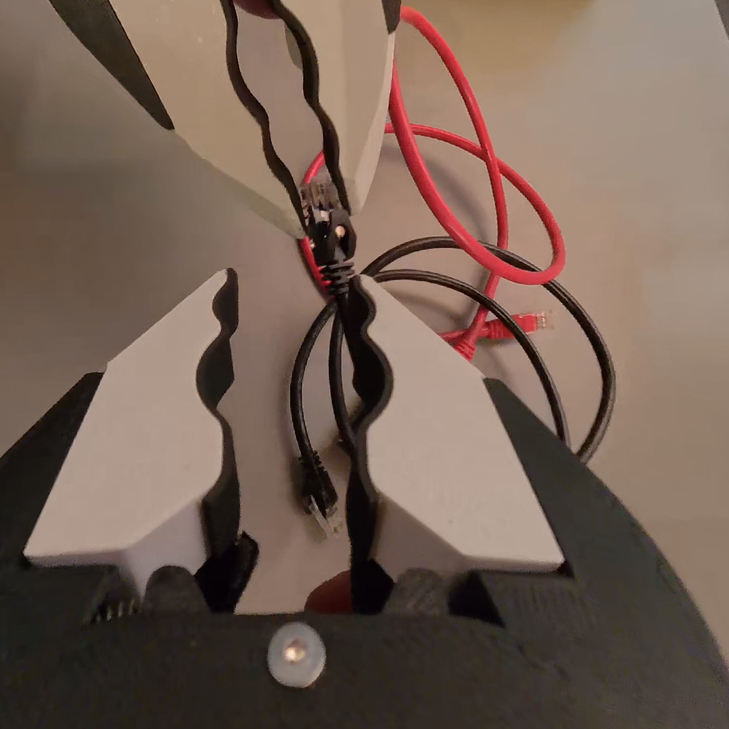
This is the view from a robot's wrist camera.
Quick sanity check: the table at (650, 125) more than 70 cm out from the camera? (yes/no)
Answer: no
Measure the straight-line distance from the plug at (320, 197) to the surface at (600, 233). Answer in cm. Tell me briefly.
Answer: Around 25 cm.
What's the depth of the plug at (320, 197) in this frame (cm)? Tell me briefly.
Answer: The depth is 16 cm.
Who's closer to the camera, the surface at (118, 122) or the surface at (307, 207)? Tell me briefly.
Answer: Pretty sure it's the surface at (307, 207).
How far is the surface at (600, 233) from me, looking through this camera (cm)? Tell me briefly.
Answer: Depth: 34 cm.
